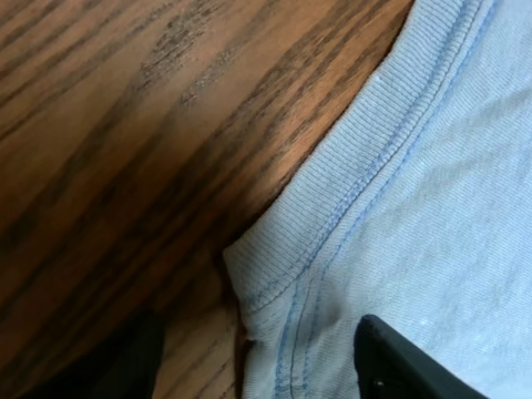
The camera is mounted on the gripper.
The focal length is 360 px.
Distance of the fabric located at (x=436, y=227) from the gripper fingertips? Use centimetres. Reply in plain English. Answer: The Euclidean distance from the gripper fingertips to the fabric located at (x=436, y=227) is 6.4 centimetres.
